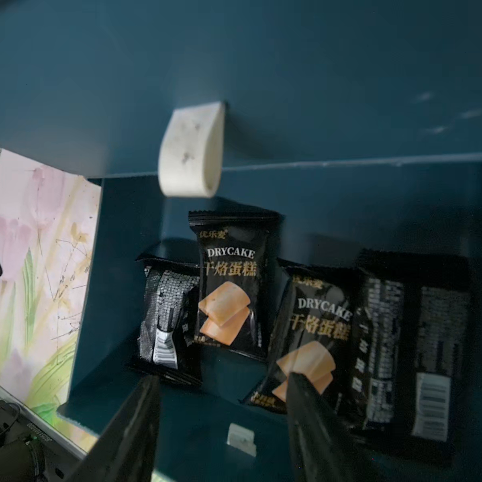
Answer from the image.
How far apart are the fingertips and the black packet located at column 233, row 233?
Approx. 81 millimeters
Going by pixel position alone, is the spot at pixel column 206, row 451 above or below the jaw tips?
Below
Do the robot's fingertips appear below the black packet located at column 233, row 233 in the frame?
Yes
